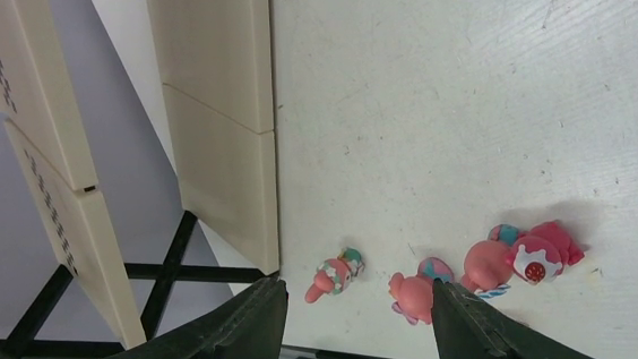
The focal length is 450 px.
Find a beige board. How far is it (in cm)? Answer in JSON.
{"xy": [76, 220], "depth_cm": 44.7}
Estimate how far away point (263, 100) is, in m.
0.513
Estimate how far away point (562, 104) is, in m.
0.307
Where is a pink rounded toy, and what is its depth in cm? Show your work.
Location: (335, 272)
Edges: (307, 302), (358, 251)
Apparent size = √((358 − 307)² + (302 − 251)²) = 72 px
Real size ≈ 8.2 cm
Depth = focal length × real size ÷ apparent size = 450 × 8.2 ÷ 72 = 51.2 cm
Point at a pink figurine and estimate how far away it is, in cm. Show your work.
Location: (539, 255)
Edges: (527, 232), (557, 274)
Apparent size = √((557 − 527)² + (274 − 232)²) = 52 px
Real size ≈ 3.8 cm
Depth = focal length × real size ÷ apparent size = 450 × 3.8 ÷ 52 = 32.9 cm
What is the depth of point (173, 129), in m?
0.696
